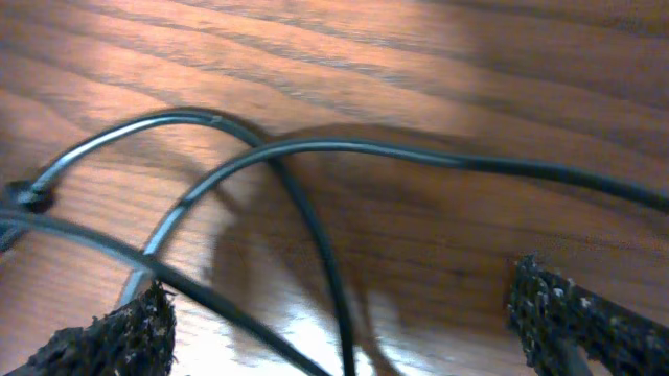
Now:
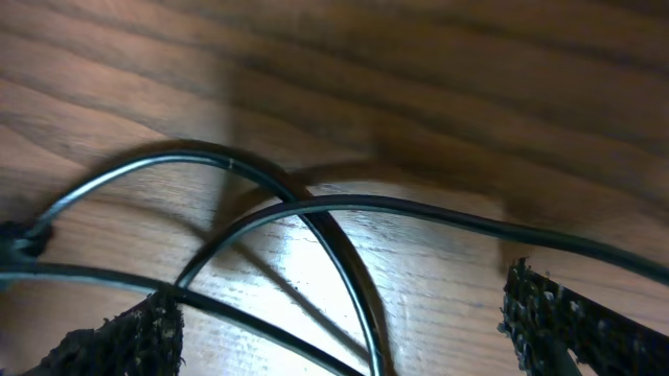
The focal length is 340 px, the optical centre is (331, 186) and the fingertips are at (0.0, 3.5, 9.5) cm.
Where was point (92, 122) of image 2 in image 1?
[112, 97]
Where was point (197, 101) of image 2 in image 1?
[197, 74]
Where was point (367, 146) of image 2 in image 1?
[339, 104]
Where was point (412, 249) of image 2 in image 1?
[387, 206]
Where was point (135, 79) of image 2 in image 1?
[151, 60]
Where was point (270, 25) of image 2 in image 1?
[260, 11]
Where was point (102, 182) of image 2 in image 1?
[104, 141]
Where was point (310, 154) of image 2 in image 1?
[290, 114]
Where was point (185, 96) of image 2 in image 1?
[188, 71]
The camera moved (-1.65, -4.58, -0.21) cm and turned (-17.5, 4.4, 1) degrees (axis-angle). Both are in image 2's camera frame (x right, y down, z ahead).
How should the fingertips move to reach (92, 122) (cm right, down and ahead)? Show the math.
Match in image 1: (112, 97)
Lens distortion: small
Corrected for the turn = (112, 97) rotated by (17.5, -4.4, -1) degrees = (34, -33)
Parallax in y = -33 − 122 = -155 px
Pixels from centre = -33 − 186 = -219 px
Depth = (focal length × move down − pixels from centre × move ahead) ÷ parallax = (340 × (-4.58) − (-219) × (-0.21)) ÷ (-155) = (-1557.2 − 45.99) ÷ (-155) = -1603.19 ÷ (-155) = 10.3 cm
Right of the camera = (x − centre x) × depth ÷ focal length = (92 − 331) × 10.3 ÷ 340 = -7.2 cm
Down from the camera = (y − centre y) × depth ÷ focal length = (122 − 186) × 10.3 ÷ 340 = -1.9 cm
From the fingertips = (right, down, depth) − fingertips = (-7.2, -1.9, 10.3) − (0.0, 3.5, 9.5) = (-7.2, -5.4, 0.8) cm
Between the fingers? no
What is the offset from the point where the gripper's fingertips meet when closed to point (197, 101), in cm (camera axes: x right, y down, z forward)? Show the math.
Match in image 1: (197, 74)
Lens distortion: small
Corrected for the turn = (197, 74) rotated by (17.5, -4.4, -1) degrees = (136, -63)
Parallax in y = -63 − 101 = -164 px
Pixels from centre = -63 − 186 = -249 px
Depth = (focal length × move down − pixels from centre × move ahead) ÷ parallax = (340 × (-4.58) − (-249) × (-0.21)) ÷ (-164) = (-1557.2 − 52.29) ÷ (-164) = -1609.49 ÷ (-164) = 9.8 cm
Right of the camera = (x − centre x) × depth ÷ focal length = (197 − 331) × 9.8 ÷ 340 = -3.9 cm
Down from the camera = (y − centre y) × depth ÷ focal length = (101 − 186) × 9.8 ÷ 340 = -2.5 cm
From the fingertips = (right, down, depth) − fingertips = (-3.9, -2.5, 9.8) − (0.0, 3.5, 9.5) = (-3.9, -6.0, 0.3) cm
Between the fingers? no
